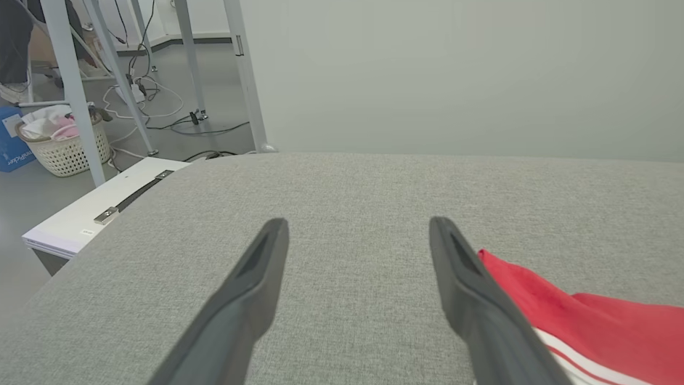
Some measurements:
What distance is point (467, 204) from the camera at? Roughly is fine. 33 cm
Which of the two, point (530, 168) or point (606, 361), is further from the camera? point (530, 168)
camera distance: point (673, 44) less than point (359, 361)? no
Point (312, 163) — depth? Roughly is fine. 43 cm
